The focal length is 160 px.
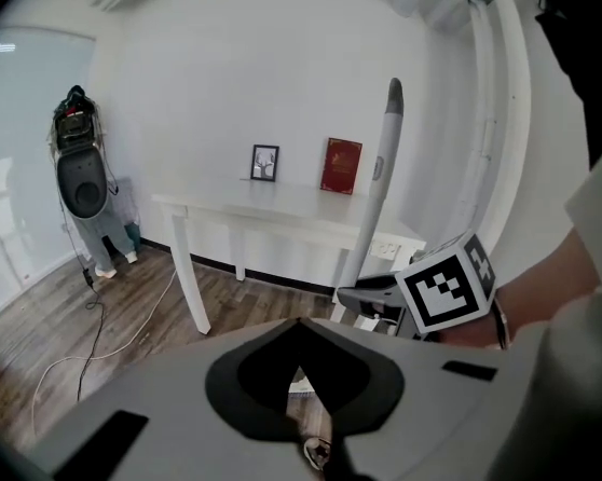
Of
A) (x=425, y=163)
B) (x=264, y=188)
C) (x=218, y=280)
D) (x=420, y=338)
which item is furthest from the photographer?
(x=218, y=280)

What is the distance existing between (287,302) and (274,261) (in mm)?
300

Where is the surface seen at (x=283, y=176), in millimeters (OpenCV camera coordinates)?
(-100, -367, 886)

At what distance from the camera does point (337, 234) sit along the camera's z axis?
37.5cm

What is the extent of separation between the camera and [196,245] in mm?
1196

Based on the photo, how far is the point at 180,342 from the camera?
670 millimetres

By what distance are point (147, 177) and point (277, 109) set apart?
47.98 inches

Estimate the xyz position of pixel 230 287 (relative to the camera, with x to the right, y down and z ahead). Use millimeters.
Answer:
(-515, 348, 1113)

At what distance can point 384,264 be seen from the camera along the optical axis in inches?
40.59

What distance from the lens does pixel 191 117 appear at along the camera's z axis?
0.77 meters

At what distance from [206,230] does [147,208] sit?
2.389 feet

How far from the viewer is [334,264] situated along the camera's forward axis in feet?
3.55

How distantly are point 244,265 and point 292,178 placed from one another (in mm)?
733

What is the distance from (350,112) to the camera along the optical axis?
693 mm

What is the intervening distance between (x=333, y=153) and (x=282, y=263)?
775mm

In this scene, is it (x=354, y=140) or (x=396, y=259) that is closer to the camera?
(x=396, y=259)

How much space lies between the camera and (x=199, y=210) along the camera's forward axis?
41.4 centimetres

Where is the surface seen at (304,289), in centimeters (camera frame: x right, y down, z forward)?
(3.0, 37.1, 120.6)

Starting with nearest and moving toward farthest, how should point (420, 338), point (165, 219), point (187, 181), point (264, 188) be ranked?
point (420, 338) < point (165, 219) < point (264, 188) < point (187, 181)

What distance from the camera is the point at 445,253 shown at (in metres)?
0.11

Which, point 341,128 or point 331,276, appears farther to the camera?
point 331,276

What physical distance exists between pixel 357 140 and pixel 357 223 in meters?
0.63

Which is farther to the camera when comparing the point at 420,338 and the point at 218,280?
the point at 218,280
